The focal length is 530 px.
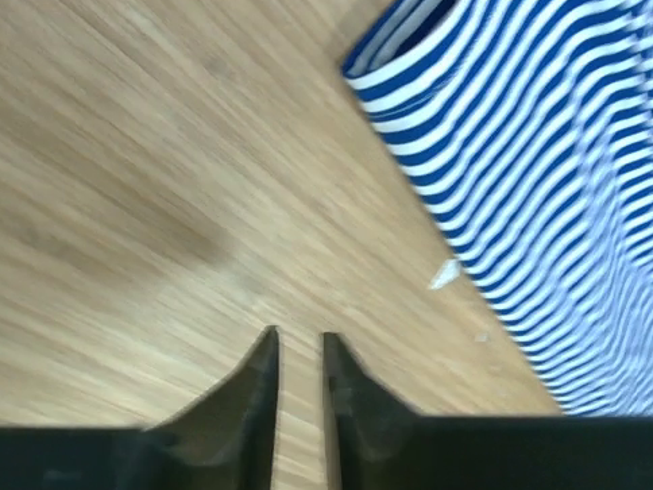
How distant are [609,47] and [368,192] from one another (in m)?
0.128

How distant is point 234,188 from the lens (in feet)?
0.548

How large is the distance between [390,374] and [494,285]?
63mm

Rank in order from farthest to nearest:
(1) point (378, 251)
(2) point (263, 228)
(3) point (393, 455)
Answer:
(1) point (378, 251)
(2) point (263, 228)
(3) point (393, 455)

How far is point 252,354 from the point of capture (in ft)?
0.391

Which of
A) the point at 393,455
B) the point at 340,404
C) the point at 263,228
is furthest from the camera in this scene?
the point at 263,228

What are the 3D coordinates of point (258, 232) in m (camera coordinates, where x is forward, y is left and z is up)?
(0.176, 0.023, 0.004)

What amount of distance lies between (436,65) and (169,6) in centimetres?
9.1

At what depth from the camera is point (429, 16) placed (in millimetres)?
181

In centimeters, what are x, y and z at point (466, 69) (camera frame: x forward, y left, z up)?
(19.4, -5.0, 6.3)

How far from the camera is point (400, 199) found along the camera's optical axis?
0.201 metres

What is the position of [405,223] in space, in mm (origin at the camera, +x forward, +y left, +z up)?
(206, -30, 8)

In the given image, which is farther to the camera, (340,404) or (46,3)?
(46,3)

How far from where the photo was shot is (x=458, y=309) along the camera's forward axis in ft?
0.773

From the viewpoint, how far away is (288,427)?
208mm

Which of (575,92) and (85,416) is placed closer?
(85,416)

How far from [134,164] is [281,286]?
0.214 ft

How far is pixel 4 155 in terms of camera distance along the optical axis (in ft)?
0.439

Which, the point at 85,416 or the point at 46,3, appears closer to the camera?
the point at 46,3

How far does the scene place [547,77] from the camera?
8.56 inches

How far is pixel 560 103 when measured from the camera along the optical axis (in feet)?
0.740

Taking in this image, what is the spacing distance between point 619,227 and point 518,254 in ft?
0.243

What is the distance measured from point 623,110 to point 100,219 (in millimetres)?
231
